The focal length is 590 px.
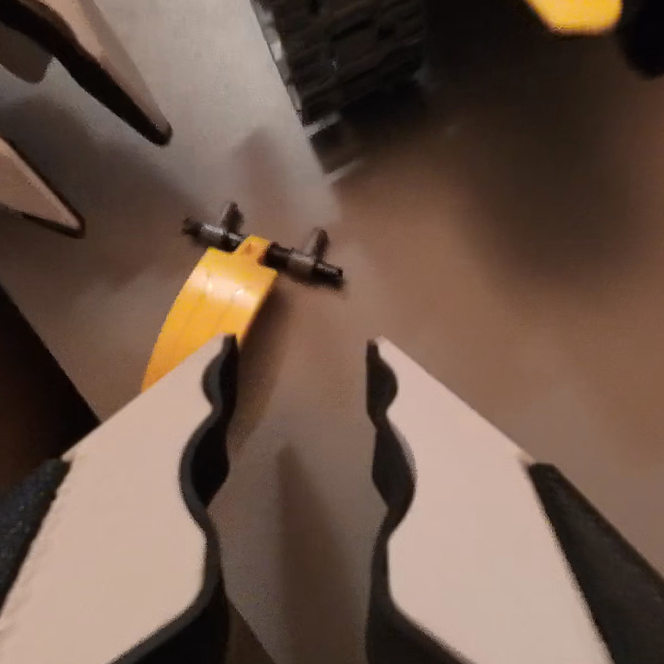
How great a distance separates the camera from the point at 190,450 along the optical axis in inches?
3.68

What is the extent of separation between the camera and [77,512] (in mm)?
80

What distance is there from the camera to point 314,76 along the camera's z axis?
16.8 centimetres

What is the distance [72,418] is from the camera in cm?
19.5

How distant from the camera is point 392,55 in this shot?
17.1 centimetres

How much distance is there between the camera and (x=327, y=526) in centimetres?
16.1

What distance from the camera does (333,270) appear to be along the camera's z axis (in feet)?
0.584

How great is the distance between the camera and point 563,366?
0.535 feet
